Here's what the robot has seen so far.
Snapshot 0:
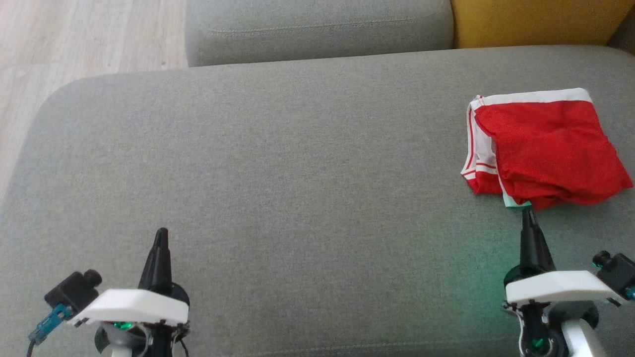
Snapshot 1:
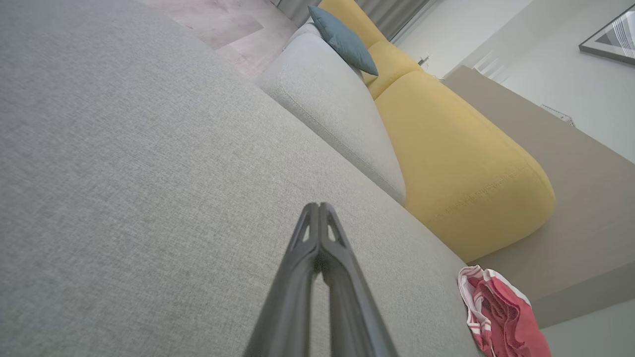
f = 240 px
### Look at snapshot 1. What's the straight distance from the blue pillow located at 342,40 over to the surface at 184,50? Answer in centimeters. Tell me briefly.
146.6 cm or so.

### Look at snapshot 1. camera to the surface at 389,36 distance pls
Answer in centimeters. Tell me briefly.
About 327.6 cm.

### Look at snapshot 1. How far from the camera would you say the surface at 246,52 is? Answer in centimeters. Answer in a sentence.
It's about 144.6 cm away.

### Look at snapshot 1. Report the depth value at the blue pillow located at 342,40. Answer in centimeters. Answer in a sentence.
I'd say 151.8 cm.

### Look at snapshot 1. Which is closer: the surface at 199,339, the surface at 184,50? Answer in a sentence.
It's the surface at 199,339.

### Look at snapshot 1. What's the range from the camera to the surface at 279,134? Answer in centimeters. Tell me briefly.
Close to 33.5 cm.

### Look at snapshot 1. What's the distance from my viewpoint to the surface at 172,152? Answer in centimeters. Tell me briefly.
Depth: 19.7 cm.

